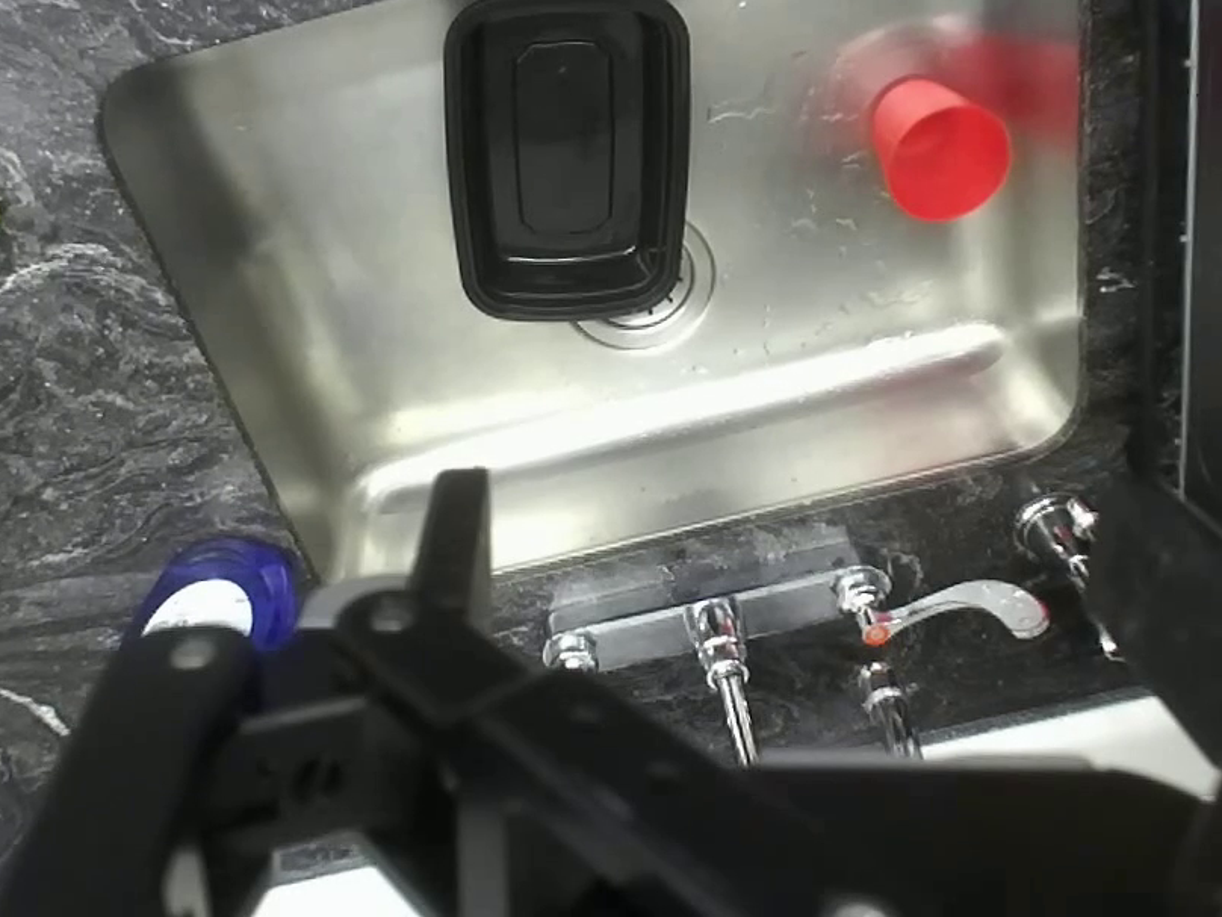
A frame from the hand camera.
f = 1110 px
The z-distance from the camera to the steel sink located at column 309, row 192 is 76.0 cm.
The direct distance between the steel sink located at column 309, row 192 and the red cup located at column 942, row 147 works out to 41.6 cm.
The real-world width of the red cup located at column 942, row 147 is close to 7.7 cm.
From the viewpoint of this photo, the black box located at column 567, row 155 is 75.6 cm away.
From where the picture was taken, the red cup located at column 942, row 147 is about 67.5 cm away.
